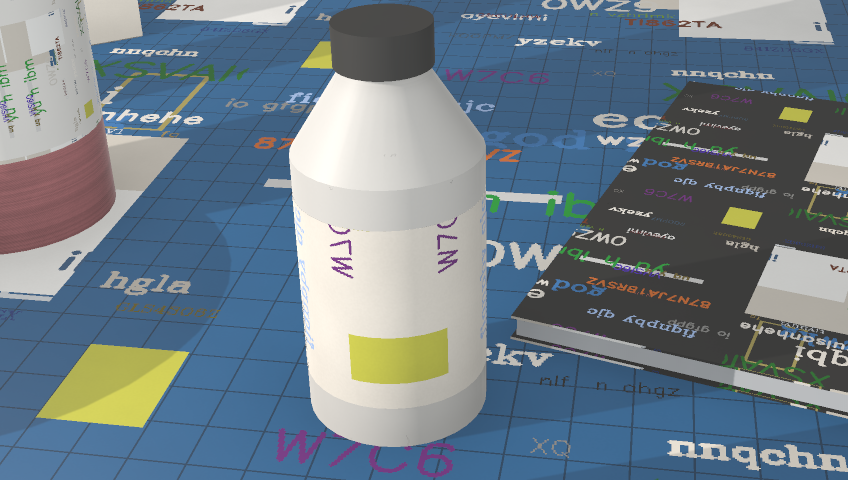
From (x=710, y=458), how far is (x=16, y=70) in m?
0.30

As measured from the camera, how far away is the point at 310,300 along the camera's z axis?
0.37 metres

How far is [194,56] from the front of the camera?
69.9 centimetres

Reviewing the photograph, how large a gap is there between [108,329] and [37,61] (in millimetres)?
112

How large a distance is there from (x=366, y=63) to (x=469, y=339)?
0.10 meters

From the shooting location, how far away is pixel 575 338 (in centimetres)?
42.1

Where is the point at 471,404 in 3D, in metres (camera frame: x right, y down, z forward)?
(0.015, 0.053, 0.387)

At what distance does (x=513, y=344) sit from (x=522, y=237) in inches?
3.13

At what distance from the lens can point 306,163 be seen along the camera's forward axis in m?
0.35

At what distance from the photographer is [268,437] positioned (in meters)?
0.39

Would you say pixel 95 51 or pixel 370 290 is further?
pixel 95 51

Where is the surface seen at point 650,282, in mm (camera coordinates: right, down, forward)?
(84, 16, 444)

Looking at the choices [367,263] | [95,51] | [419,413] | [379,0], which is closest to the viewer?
[367,263]

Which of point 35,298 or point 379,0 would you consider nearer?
point 35,298

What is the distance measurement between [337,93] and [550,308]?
0.426 ft

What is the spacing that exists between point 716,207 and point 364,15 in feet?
0.69

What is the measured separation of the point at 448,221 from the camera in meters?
0.35

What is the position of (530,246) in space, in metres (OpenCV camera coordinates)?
(0.044, 0.003, 0.490)

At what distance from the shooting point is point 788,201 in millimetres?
497

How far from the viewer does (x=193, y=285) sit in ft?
1.54

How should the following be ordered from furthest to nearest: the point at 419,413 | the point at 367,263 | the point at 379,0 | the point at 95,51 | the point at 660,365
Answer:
the point at 379,0
the point at 95,51
the point at 660,365
the point at 419,413
the point at 367,263

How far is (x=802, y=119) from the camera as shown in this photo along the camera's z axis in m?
0.57

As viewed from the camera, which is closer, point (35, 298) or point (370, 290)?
point (370, 290)
